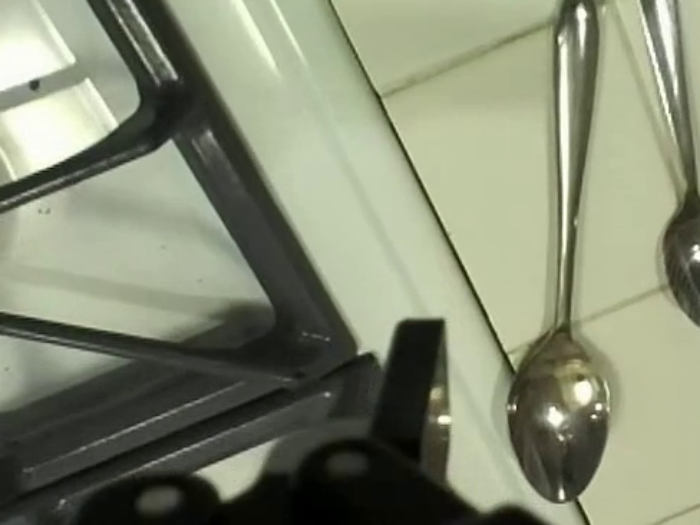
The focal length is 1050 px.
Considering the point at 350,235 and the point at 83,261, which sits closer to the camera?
the point at 350,235

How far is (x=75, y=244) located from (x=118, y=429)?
0.069 m

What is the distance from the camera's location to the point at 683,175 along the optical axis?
0.353m

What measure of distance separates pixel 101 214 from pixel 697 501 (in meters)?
0.265

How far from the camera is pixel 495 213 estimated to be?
36.2cm

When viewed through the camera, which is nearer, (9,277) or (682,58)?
(682,58)

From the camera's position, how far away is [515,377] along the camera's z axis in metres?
0.394

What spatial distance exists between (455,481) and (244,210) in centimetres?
14.9

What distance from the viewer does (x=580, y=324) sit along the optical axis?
0.386m

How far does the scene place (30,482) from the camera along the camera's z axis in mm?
411

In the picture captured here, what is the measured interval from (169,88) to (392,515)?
0.250 m

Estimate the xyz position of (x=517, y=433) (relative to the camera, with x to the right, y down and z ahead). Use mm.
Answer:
(63, 65, 395)

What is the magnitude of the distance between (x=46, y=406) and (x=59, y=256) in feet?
0.216

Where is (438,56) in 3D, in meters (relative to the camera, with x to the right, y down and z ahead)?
(0.028, -0.066, 0.333)

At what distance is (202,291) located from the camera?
0.411 m

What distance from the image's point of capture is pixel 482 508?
436 millimetres

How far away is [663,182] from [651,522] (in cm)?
16.3

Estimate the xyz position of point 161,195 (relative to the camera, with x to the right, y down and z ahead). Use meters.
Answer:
(-0.065, -0.024, 0.390)

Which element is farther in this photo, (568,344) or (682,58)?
(568,344)

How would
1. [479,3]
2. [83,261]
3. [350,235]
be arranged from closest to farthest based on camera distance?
[479,3]
[350,235]
[83,261]

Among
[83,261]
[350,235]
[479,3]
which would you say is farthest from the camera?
[83,261]

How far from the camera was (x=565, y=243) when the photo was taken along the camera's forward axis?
0.364m

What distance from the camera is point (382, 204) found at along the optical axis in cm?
36.4
